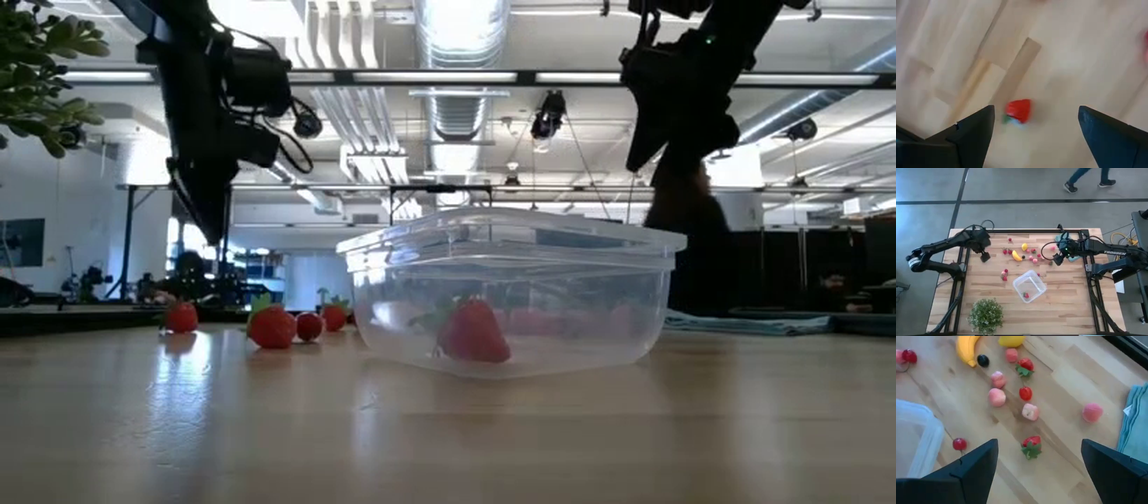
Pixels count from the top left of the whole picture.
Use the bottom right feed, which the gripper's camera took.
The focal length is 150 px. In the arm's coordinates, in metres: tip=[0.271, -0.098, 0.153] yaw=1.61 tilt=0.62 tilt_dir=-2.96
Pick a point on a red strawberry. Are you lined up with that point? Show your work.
Red strawberry: pixel (1031, 446)
Spot straight below the gripper: (1045, 453)
Gap right in the image ≈ -0.022 m
Gap up in the image ≈ 0.009 m
Image right, in the arm's axes = (cos(yaw), sin(yaw)) = (cos(1.61), sin(1.61)) = (-0.039, 0.999)
Image up, in the arm's axes = (-sin(yaw), cos(yaw)) = (-0.999, -0.039)
Move = gap right · image right + gap up · image up = -0.022 · (-0.039, 0.999) + 0.009 · (-0.999, -0.039) = (-0.008, -0.022) m
New position = tip + move = (0.271, -0.098) + (-0.008, -0.022) = (0.263, -0.120) m
Length of the move = √((-0.008)² + (-0.022)²) = 0.023 m
Lined up (within 0.02 m)? 0.023 ≥ 0.02, so no
